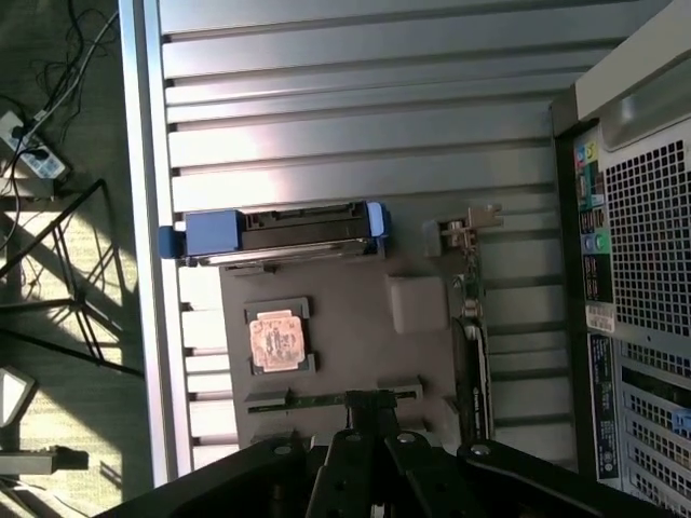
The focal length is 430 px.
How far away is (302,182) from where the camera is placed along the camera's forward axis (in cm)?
36.9

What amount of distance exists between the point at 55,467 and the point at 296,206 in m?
1.276

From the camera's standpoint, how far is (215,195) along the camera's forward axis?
372 millimetres

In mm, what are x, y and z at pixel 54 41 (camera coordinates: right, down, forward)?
(-838, -645, 1215)

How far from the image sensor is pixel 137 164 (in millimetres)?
374

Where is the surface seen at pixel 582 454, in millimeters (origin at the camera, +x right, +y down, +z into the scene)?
(196, 157, 347)

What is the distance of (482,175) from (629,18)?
18.1 centimetres

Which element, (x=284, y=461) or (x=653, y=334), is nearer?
(x=284, y=461)

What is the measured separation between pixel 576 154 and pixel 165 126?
1.143 feet

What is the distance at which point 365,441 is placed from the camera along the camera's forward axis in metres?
0.104

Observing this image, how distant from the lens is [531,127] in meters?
0.362

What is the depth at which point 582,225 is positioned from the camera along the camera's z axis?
340mm

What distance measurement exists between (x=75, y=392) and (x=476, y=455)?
1.426 metres

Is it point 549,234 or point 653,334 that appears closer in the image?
point 653,334

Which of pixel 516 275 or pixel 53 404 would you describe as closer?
pixel 516 275

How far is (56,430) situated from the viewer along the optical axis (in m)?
1.229

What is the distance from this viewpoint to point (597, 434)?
344 mm
